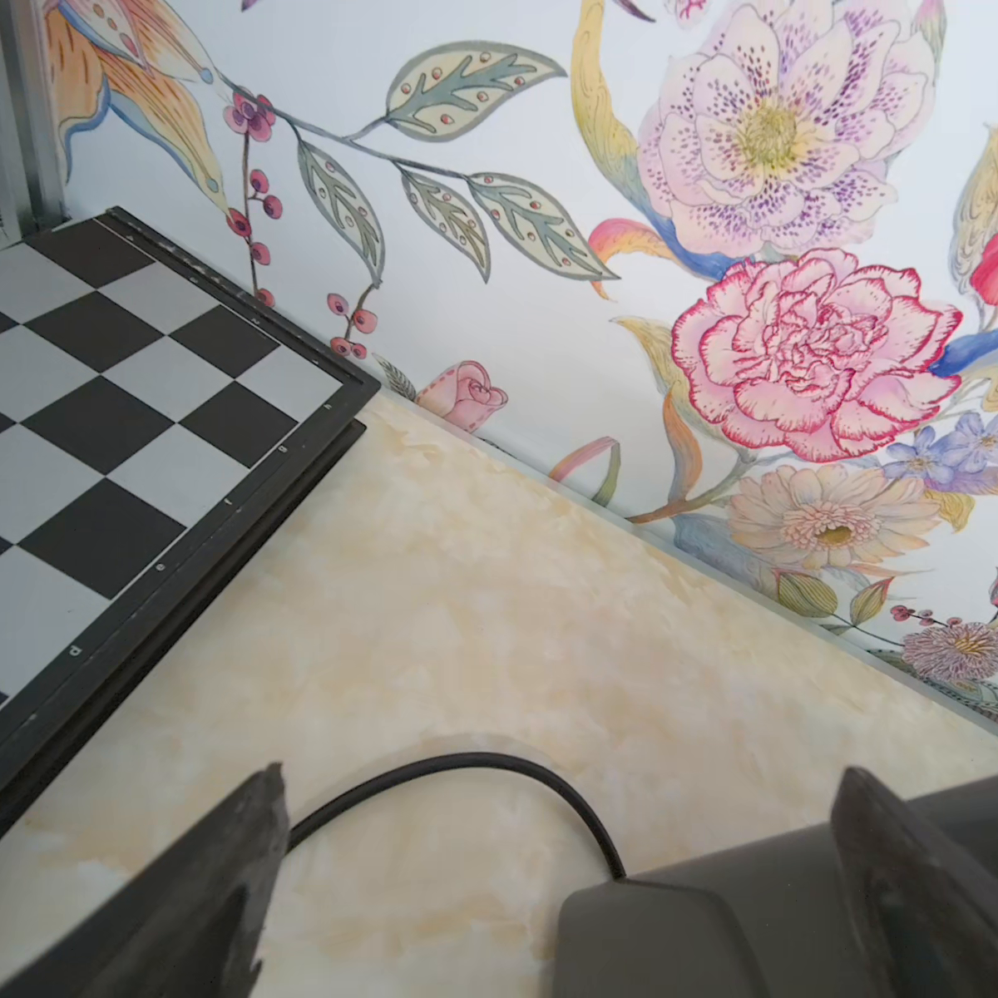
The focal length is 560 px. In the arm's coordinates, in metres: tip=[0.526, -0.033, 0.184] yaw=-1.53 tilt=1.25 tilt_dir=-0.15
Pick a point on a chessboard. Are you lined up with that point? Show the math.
Chessboard: at (57, 424)
Spot straight below the gripper: (341, 925)
Offset right in the picture ≈ -0.153 m
Offset up in the picture ≈ 0.137 m
Picture right, in the arm's axes = (cos(yaw), sin(yaw)) = (cos(-1.53), sin(-1.53)) = (0.041, -0.999)
Picture up, in the arm's axes = (-sin(yaw), cos(yaw)) = (0.999, 0.041)
Move = offset right × picture right + offset up × picture up = -0.153 × (0.041, -0.999) + 0.137 × (0.999, 0.041) = (0.131, 0.158) m
Target = tip + move = (0.526, -0.033) + (0.131, 0.158) = (0.657, 0.125) m
Length of the move = √(0.131² + 0.158²) = 0.205 m
Lined up (within 0.02 m)? 0.205 ≥ 0.02, so no
